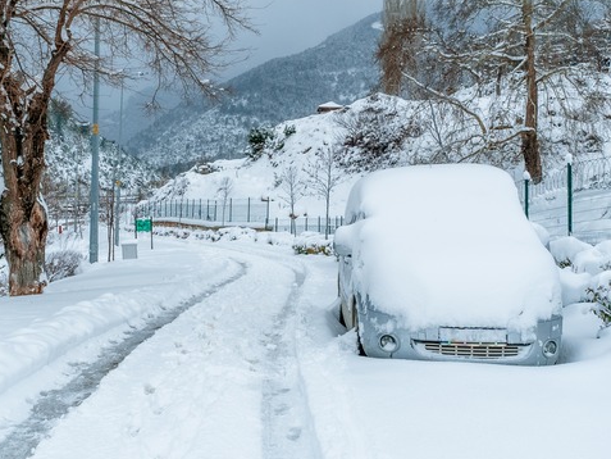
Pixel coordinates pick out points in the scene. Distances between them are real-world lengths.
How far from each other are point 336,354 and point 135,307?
4.46 metres

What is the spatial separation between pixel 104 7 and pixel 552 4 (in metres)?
10.9

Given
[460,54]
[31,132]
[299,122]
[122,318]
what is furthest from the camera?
[299,122]

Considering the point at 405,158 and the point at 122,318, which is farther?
the point at 405,158

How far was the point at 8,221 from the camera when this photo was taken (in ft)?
34.5

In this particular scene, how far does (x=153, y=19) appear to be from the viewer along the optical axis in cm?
1077

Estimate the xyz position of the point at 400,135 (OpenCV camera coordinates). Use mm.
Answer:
(3289, -3270, 21342)

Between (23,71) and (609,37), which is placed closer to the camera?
(23,71)

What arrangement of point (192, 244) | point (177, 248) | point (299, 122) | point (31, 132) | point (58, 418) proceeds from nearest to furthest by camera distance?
1. point (58, 418)
2. point (31, 132)
3. point (177, 248)
4. point (192, 244)
5. point (299, 122)

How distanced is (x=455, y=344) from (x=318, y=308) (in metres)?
4.69

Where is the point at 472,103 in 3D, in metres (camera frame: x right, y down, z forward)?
(4.57, -3.46, 16.90)

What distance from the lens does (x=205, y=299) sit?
11249 millimetres

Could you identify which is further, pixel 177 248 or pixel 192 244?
pixel 192 244

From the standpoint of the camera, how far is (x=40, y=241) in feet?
36.2

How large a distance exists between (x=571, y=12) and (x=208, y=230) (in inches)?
1604

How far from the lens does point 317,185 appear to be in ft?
199

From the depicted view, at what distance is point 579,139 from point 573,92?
1386mm

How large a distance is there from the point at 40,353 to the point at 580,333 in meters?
5.52

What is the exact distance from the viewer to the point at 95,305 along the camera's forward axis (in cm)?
887

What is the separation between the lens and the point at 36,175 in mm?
10764

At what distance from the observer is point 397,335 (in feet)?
18.1

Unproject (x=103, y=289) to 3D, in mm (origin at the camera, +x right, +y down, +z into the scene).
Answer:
(-3909, 1152, 11670)

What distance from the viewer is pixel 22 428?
14.0 feet
